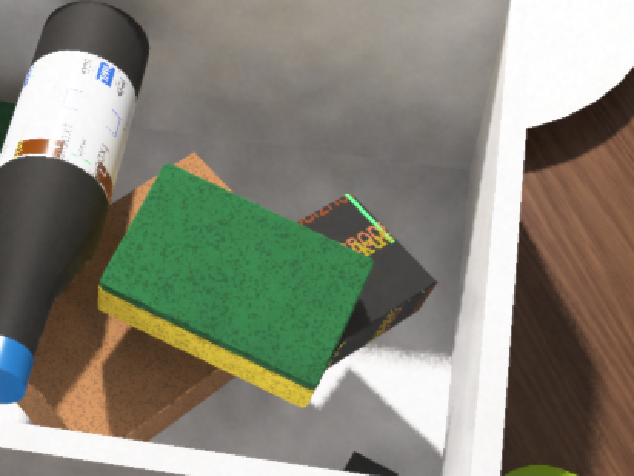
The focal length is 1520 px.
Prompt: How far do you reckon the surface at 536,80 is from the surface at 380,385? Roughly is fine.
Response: around 9 in

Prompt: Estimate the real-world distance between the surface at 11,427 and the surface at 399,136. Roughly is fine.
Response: around 14 in

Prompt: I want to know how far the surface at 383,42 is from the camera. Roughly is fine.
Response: around 33 in

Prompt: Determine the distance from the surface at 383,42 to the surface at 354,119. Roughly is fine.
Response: around 3 in

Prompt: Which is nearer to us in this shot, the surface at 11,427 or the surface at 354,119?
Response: the surface at 11,427

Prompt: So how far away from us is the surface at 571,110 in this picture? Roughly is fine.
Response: around 37 in

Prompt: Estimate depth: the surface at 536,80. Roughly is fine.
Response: around 38 in

